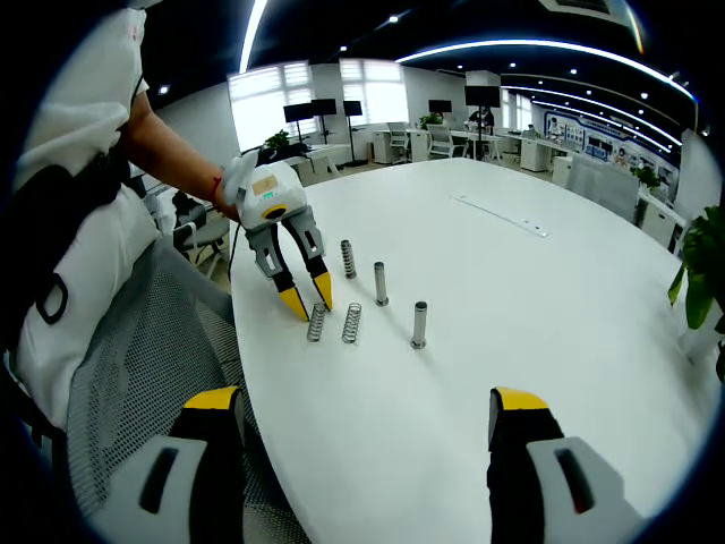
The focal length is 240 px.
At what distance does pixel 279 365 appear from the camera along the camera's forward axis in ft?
0.811

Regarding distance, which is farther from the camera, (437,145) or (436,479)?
(437,145)

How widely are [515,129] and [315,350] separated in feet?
25.584

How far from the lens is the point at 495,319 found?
0.864ft

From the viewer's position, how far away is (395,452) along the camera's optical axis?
0.162 meters

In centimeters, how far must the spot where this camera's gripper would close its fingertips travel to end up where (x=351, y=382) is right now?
10.9

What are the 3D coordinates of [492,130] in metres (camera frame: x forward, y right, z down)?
(3.370, 2.348, -2.814)

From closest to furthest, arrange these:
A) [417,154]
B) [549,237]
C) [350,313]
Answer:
[350,313] < [549,237] < [417,154]

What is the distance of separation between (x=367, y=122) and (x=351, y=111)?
49.1 centimetres

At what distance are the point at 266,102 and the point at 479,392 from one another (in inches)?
197.42

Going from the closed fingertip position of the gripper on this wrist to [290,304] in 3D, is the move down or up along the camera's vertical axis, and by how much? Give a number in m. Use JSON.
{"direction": "up", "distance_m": 0.033}

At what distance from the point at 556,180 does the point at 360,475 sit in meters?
2.991

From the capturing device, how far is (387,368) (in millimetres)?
234

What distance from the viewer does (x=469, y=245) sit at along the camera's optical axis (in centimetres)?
40.3

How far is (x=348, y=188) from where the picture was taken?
0.760 metres

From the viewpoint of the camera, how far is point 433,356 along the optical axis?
238mm

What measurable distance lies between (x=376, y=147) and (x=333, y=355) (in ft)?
16.758

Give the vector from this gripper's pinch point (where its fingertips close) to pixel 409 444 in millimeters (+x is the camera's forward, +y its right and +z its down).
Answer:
(42, 32, 78)

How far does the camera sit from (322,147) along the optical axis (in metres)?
2.293

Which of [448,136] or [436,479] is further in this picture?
[448,136]

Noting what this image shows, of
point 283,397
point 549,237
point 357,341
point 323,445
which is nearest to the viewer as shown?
point 323,445

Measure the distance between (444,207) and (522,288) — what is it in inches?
12.64

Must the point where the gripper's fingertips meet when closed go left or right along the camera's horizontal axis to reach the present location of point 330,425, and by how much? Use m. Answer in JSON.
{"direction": "left", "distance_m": 0.038}

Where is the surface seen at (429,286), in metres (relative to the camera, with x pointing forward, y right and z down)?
(0.328, 0.088, 0.007)

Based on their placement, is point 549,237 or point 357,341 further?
point 549,237

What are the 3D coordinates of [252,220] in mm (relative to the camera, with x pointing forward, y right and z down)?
(224, -120, -63)

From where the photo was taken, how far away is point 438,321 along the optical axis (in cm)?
27.5
